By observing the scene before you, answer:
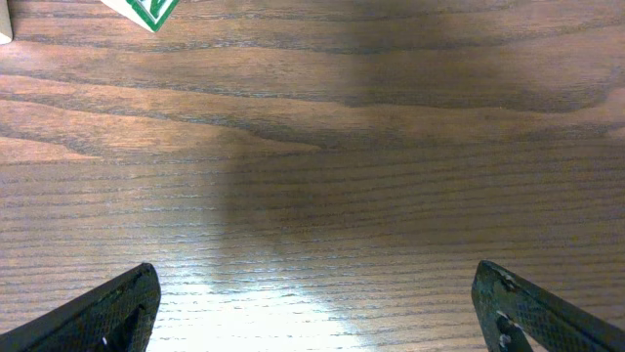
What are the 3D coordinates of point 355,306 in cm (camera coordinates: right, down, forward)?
(2.1, 5.9, 14.2)

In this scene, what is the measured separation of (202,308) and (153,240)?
38 millimetres

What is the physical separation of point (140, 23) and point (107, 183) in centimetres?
7.8

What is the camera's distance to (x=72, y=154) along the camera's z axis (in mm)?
148

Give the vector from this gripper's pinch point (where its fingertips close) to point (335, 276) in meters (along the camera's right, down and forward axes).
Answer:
(0.012, 0.011, 0.048)

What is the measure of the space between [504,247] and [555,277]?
0.087ft

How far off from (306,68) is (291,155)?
0.141 ft

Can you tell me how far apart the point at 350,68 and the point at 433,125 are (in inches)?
1.90

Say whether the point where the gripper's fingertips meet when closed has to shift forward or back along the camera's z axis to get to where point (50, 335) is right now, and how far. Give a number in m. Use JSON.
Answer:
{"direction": "back", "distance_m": 0.037}

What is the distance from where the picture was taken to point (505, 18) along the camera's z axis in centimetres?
15.7

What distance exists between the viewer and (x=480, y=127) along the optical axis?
0.15 meters

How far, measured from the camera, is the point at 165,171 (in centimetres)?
14.7

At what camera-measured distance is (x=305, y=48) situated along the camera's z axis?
154 millimetres

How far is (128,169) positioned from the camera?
0.15 meters

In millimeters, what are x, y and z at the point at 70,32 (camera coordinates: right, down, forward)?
(-117, -69, 154)

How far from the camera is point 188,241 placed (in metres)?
0.14

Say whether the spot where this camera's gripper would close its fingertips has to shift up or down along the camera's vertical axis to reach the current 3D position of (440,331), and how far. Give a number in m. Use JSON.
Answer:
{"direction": "down", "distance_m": 0.036}

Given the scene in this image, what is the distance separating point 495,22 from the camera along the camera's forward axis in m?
0.16

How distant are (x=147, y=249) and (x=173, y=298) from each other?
2.5 centimetres

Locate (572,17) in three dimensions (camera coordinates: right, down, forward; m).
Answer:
(0.132, -0.079, 0.157)

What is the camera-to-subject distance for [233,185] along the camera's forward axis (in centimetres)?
14.7

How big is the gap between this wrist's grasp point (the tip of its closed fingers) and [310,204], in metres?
0.06
